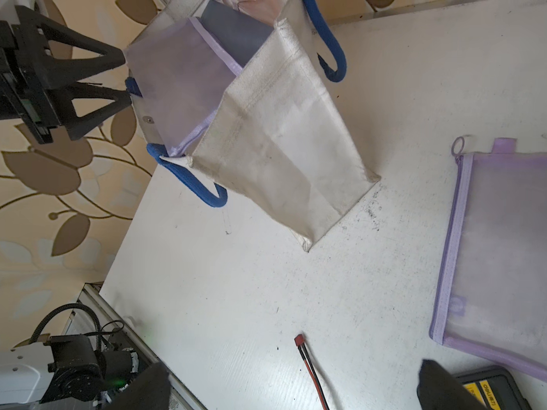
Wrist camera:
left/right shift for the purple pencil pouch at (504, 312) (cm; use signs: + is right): 23.0
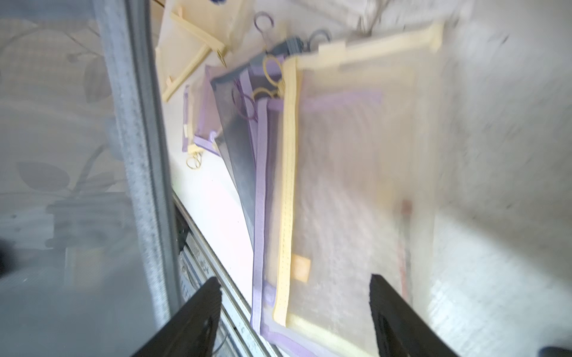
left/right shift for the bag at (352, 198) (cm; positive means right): 5.6
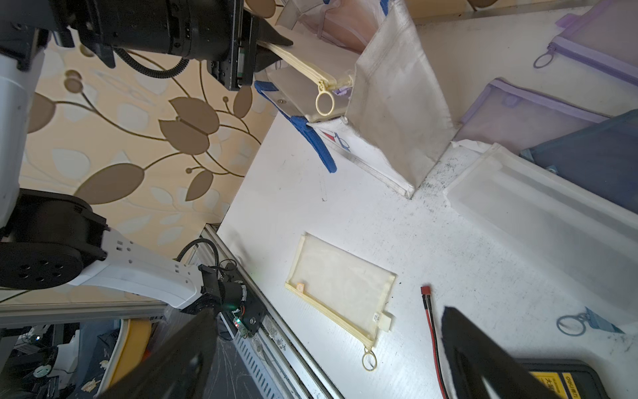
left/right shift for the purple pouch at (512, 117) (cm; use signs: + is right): 29.8
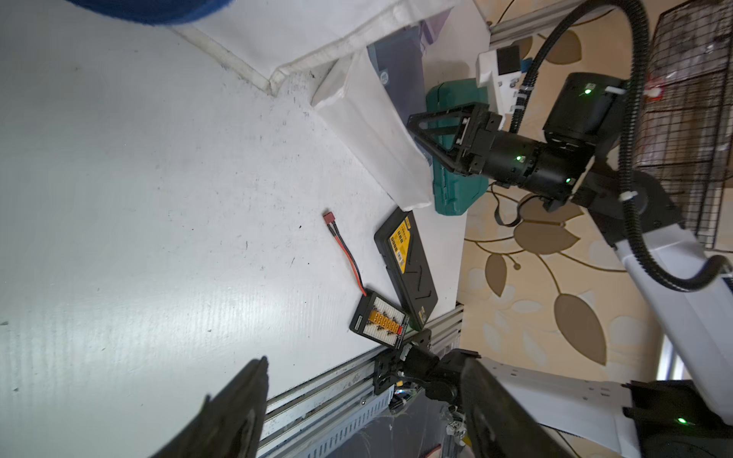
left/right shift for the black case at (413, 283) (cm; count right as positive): 9.2
